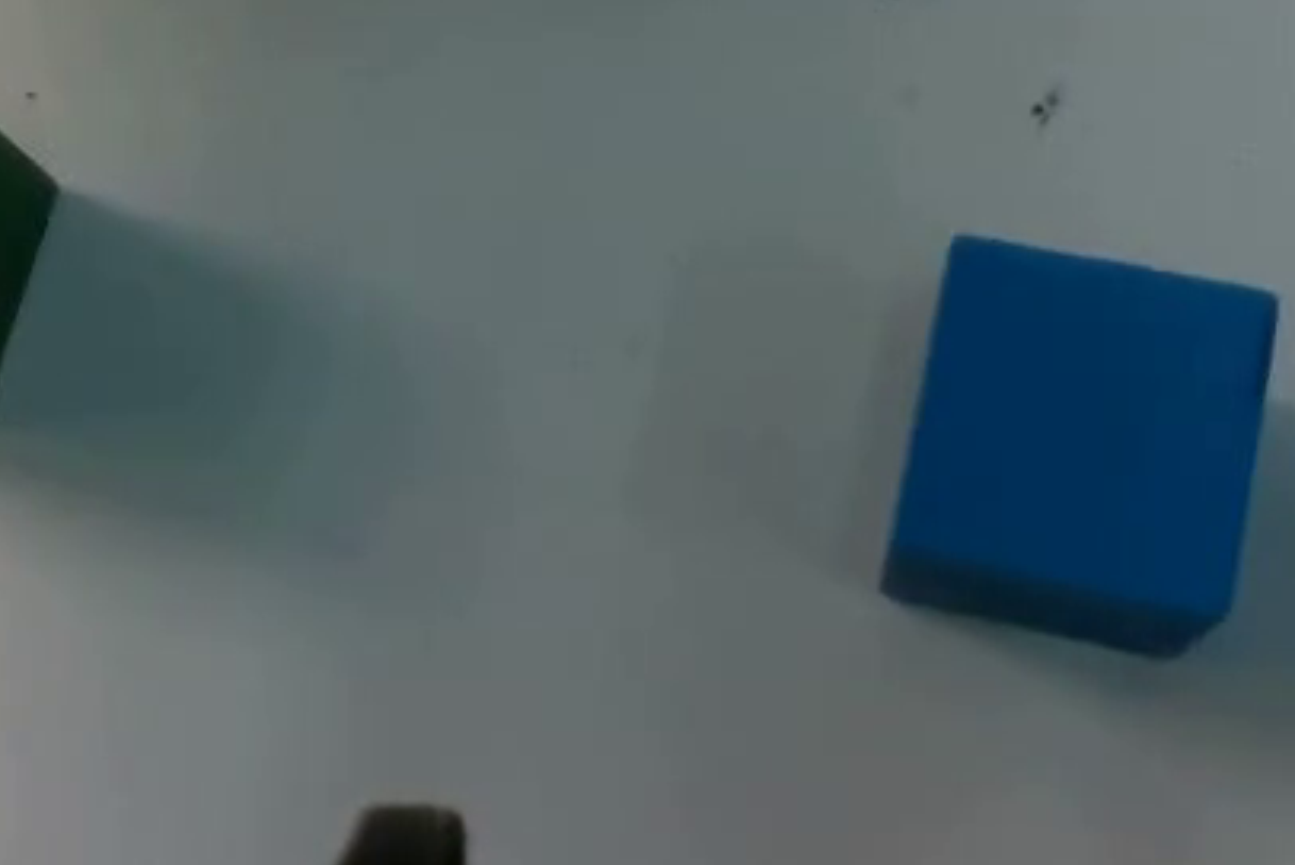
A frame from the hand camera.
Question: What gripper opening do I need for the blue cube? Tell me briefly.
Answer: Something like 48 mm.

Question: For this image, determine the depth of the blue cube. Tell me briefly.
Answer: Roughly 287 mm.

